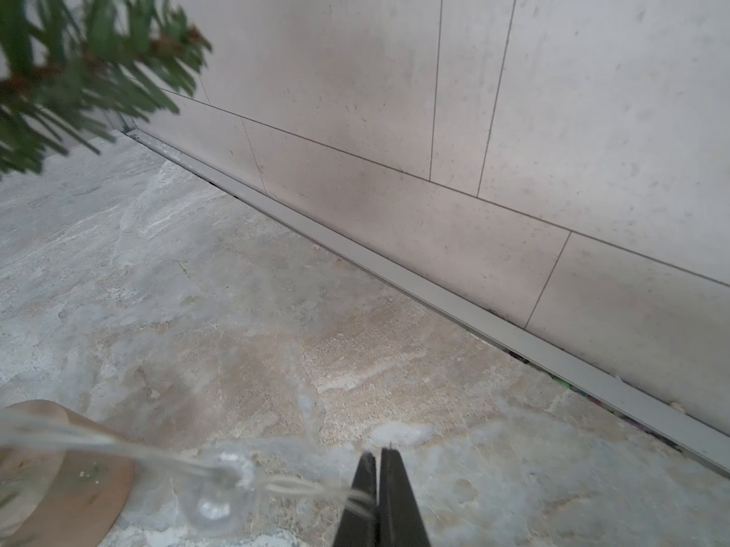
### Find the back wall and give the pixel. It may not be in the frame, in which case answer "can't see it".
(x=475, y=165)

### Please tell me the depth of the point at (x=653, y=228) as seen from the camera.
about 5.8 in

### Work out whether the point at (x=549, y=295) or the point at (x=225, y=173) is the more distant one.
the point at (x=225, y=173)

